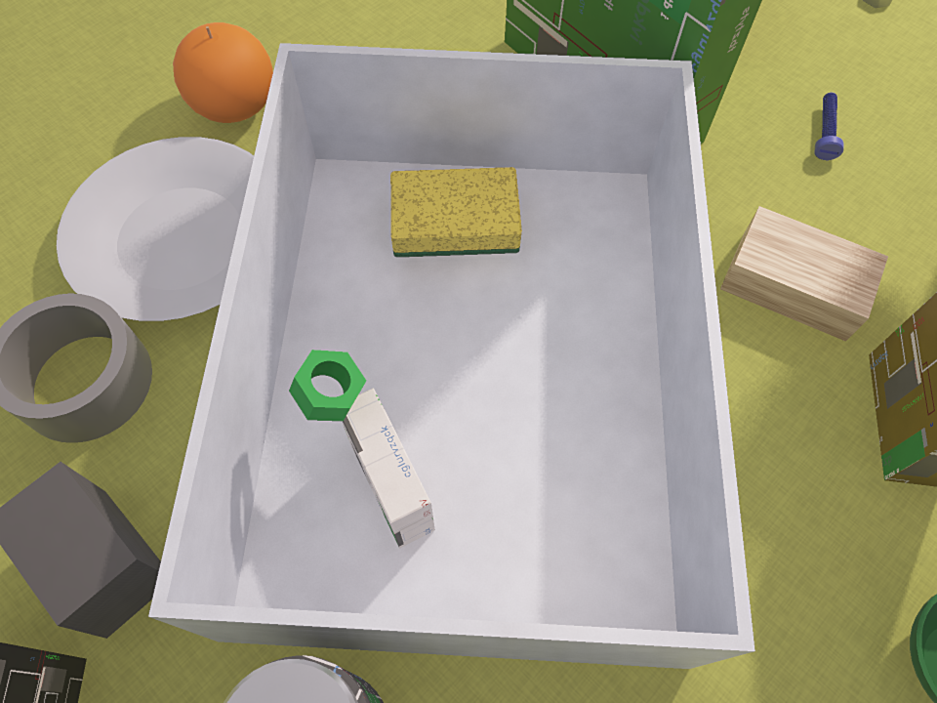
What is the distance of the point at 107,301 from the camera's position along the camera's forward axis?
57.4 centimetres

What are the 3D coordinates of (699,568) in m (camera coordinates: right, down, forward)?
(0.135, 0.127, 0.446)

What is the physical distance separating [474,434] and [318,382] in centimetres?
12.3

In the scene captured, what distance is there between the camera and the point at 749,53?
2.369ft

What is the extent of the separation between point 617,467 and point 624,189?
0.246 meters

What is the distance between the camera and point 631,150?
0.627m

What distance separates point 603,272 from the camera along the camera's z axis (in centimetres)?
60.8

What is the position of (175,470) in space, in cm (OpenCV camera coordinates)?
(-20.7, 8.4, 53.5)

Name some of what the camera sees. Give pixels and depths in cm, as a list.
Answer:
- nut [335, 369]: 47.7 cm
- block [78, 553]: 44.4 cm

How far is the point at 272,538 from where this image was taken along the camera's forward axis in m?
0.512

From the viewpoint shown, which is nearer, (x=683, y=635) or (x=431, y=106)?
(x=683, y=635)

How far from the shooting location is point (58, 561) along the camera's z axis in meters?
0.442

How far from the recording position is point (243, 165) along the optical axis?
2.079 feet

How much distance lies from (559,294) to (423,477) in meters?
0.182

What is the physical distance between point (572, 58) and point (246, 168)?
11.00 inches

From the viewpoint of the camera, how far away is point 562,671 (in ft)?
1.571

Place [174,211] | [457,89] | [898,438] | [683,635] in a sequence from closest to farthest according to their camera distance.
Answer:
[683,635], [898,438], [457,89], [174,211]

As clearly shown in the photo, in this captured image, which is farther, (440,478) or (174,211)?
(174,211)
